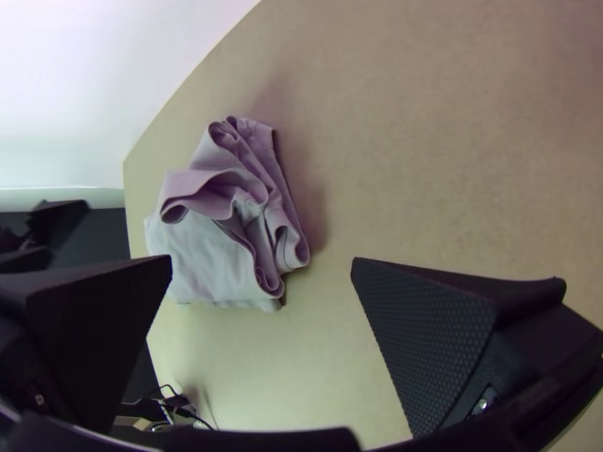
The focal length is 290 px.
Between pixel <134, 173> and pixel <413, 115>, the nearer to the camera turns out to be pixel <413, 115>.
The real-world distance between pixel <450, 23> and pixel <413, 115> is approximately 75 millimeters.
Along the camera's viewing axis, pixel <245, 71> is 295 millimeters out.
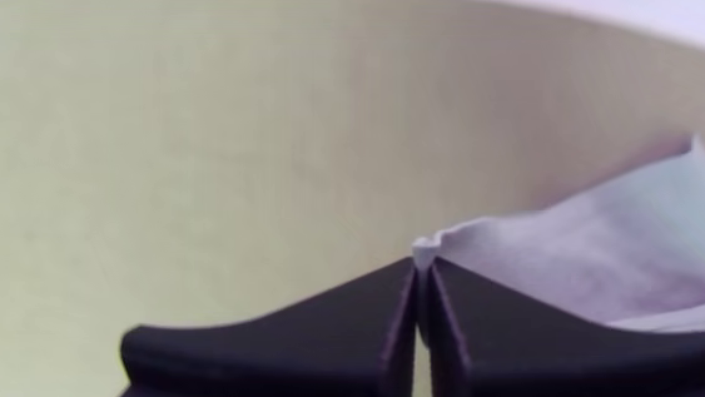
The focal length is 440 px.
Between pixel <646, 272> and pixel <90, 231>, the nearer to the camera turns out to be pixel <90, 231>.
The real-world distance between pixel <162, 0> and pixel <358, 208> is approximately 204 millimeters.
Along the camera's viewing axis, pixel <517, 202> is 259 millimeters out.
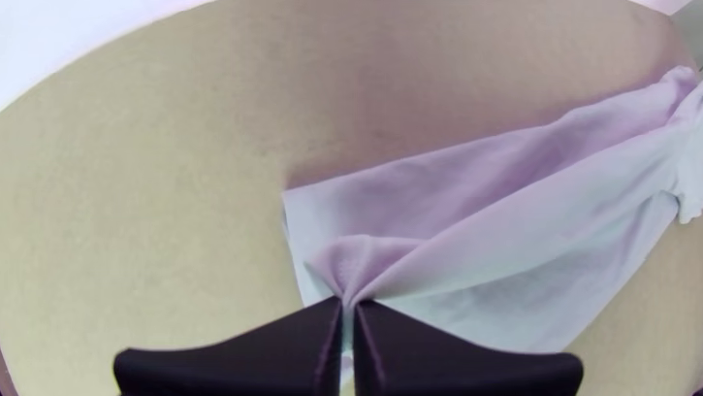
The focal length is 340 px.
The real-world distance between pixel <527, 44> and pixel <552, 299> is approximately 227 millimeters.
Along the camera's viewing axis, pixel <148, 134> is 190 millimeters out.
